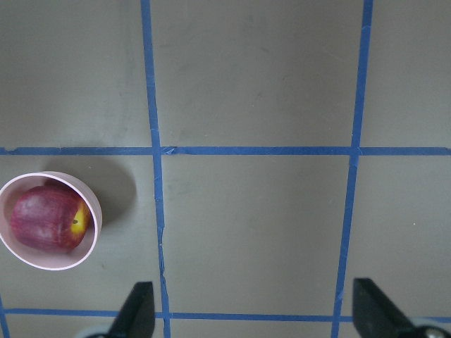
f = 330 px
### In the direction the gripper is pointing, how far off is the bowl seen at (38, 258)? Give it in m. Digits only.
0.219

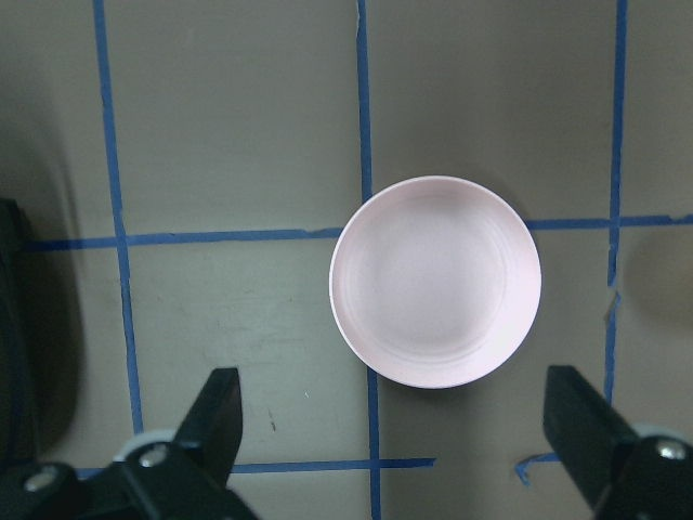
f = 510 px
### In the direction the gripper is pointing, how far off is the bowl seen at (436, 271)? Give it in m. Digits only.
0.333

